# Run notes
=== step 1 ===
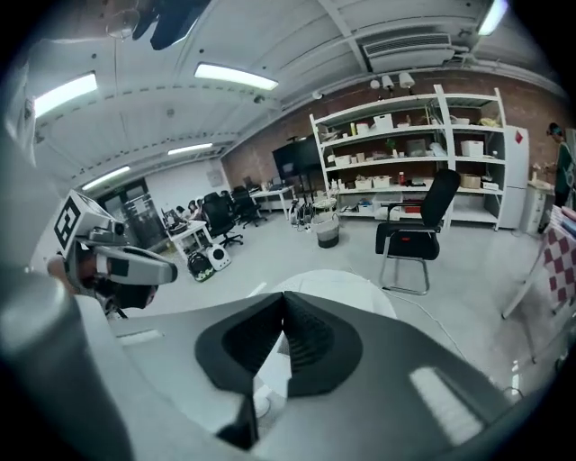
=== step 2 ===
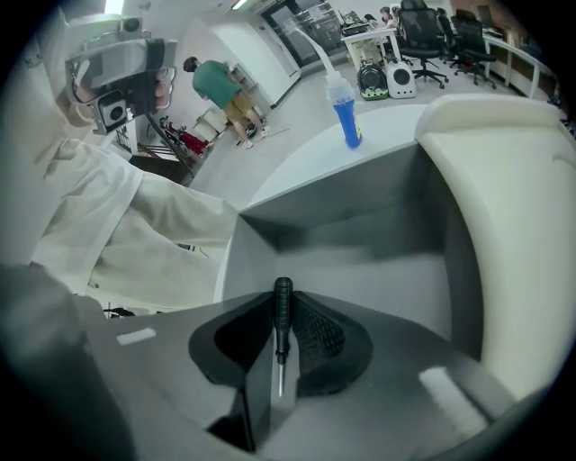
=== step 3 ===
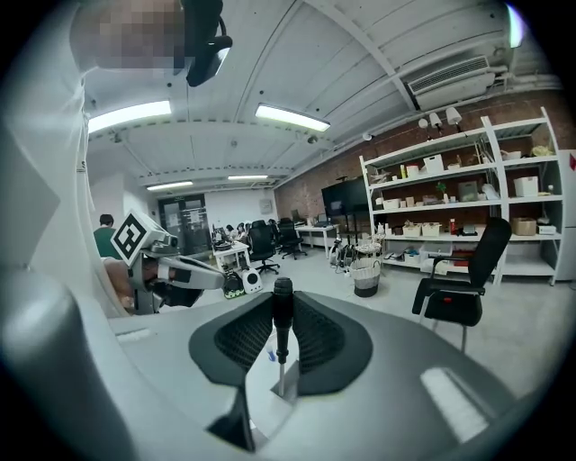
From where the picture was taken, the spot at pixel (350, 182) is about 253 centimeters away.
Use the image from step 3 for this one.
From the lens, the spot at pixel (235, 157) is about 316 centimeters away.
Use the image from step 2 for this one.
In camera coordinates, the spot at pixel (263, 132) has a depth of 198 centimeters.
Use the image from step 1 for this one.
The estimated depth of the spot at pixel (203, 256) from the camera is 184 centimeters.
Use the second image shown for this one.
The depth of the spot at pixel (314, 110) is 155 centimeters.
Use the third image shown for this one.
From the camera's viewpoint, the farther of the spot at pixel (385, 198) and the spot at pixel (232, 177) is the spot at pixel (232, 177).
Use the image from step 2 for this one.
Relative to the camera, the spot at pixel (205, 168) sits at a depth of 238 centimeters.
